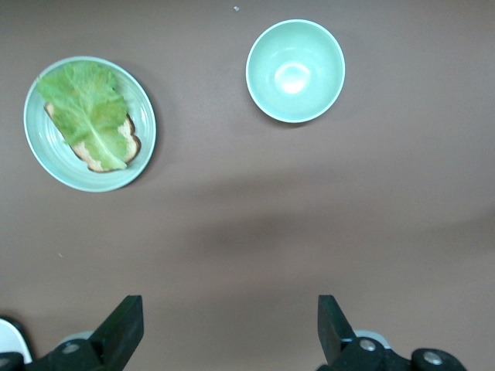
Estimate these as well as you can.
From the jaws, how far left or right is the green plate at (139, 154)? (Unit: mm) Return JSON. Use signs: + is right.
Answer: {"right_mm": -165}
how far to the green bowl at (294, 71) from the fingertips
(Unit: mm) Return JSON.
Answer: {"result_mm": 376}
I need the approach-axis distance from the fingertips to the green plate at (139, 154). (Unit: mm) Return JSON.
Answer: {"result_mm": 318}
